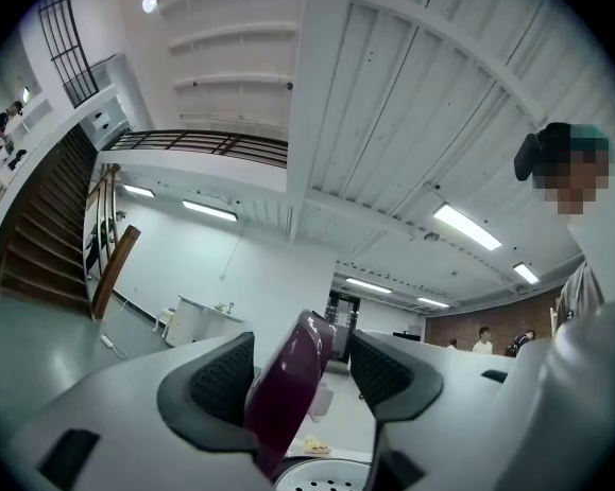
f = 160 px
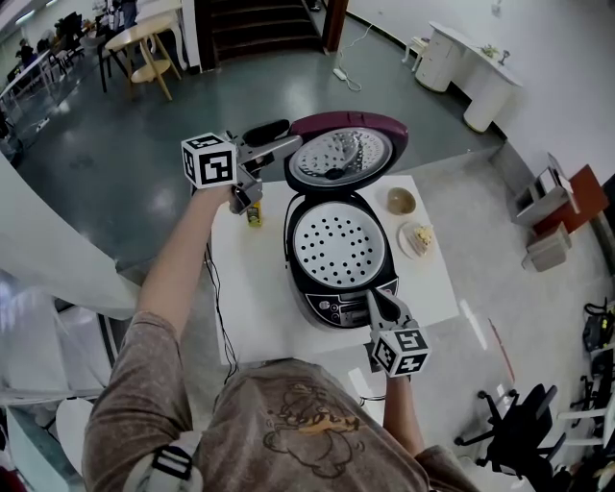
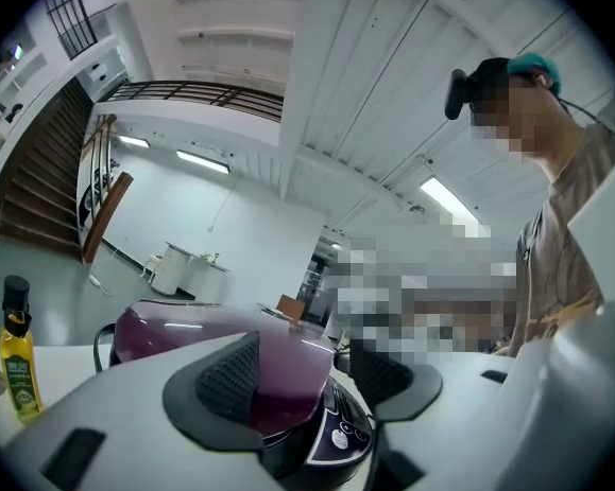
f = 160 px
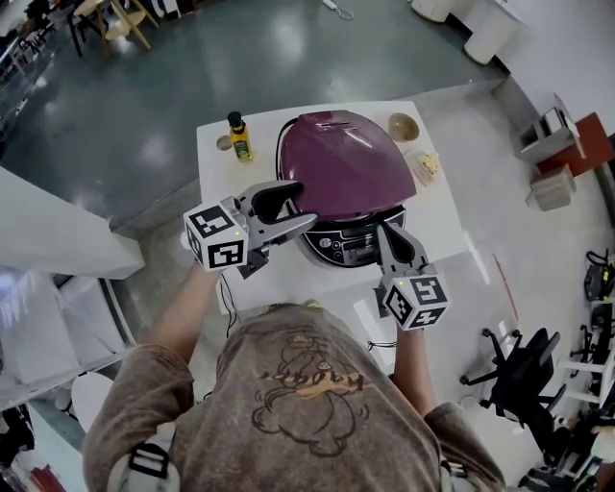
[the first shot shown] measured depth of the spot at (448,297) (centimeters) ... 407
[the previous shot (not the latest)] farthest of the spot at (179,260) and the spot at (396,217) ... spot at (396,217)
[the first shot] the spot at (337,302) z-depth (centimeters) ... 540
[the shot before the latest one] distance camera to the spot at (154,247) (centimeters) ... 234
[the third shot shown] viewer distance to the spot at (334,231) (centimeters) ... 409
